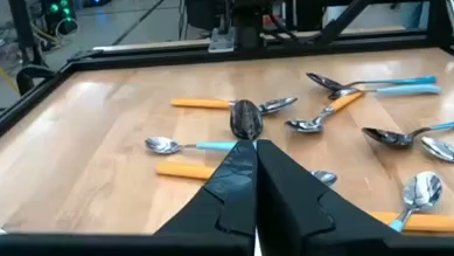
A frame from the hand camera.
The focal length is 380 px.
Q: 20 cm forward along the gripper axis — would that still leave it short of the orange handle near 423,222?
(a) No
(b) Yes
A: (a)
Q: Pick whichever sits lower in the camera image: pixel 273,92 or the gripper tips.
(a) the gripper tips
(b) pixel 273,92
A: (a)
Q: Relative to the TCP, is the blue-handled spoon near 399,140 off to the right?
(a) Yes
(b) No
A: (a)
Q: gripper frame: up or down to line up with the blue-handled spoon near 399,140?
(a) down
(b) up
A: (a)
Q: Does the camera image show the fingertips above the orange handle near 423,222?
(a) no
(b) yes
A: (b)
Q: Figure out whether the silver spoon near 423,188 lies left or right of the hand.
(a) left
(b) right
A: (b)
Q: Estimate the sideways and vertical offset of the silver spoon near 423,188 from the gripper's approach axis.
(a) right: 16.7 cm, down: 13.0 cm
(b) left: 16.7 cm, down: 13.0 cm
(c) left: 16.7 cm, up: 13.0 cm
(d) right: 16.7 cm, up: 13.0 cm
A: (a)
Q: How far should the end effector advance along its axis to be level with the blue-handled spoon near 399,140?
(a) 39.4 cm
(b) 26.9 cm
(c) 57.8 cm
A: (b)
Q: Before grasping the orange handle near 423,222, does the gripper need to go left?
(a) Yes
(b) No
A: (b)
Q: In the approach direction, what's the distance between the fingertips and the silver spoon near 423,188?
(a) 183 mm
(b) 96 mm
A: (a)
